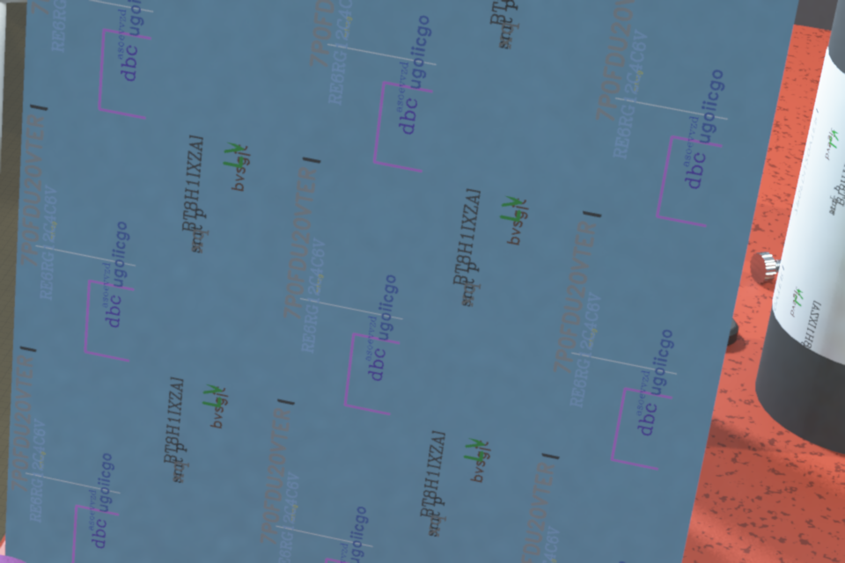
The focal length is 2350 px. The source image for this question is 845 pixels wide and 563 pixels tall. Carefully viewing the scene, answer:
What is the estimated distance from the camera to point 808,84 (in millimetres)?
1298

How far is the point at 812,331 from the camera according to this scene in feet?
3.105

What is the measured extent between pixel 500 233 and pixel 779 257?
0.514 metres

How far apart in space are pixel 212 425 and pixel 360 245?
7.4 cm

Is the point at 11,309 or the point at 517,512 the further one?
the point at 11,309

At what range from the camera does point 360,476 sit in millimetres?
659

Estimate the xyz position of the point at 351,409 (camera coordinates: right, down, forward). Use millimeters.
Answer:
(-20, 35, 650)

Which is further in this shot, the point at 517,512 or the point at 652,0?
the point at 517,512

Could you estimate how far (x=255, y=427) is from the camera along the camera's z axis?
2.160 feet

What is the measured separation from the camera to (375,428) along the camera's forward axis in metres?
0.651

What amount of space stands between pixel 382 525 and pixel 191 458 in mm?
57

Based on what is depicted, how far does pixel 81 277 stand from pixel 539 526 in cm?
14.4

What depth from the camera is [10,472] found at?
2.237 ft

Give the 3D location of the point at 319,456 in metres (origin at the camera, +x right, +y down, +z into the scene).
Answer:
(-0.029, 0.049, 0.659)

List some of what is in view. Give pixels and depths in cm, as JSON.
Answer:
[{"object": "bolt", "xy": [764, 267], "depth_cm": 107.5}]

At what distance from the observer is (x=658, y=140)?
59.6 cm

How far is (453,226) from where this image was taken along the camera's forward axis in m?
0.618
